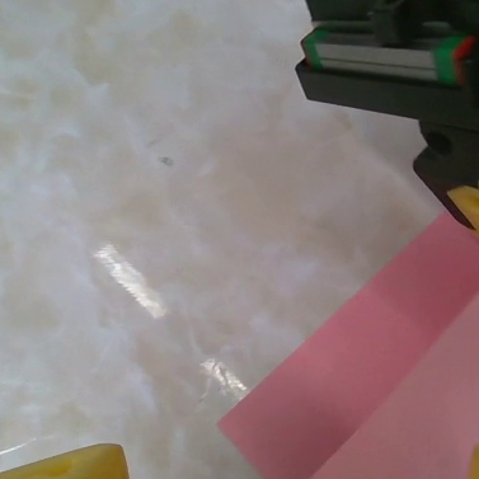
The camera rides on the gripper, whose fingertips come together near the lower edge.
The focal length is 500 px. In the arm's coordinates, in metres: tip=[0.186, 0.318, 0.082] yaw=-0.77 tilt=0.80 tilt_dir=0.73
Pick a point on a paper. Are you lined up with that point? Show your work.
Paper: at (319, 395)
Spot straight below the gripper: (281, 465)
Gap right in the picture ≈ 0.013 m
Gap up in the picture ≈ 0.022 m
Picture right, in the arm's axes = (cos(yaw), sin(yaw)) = (cos(-0.77), sin(-0.77)) = (0.718, -0.696)
Picture up, in the arm's axes = (-sin(yaw), cos(yaw)) = (0.696, 0.718)
Move = gap right × picture right + gap up × picture up = 0.013 × (0.718, -0.696) + 0.022 × (0.696, 0.718) = (0.025, 0.007) m
Target = tip + move = (0.186, 0.318) + (0.025, 0.007) = (0.211, 0.325) m
Distance to move = √(0.025² + 0.007²) = 0.026 m
Lined up (within 0.02 m)? 0.026 ≥ 0.02, so no
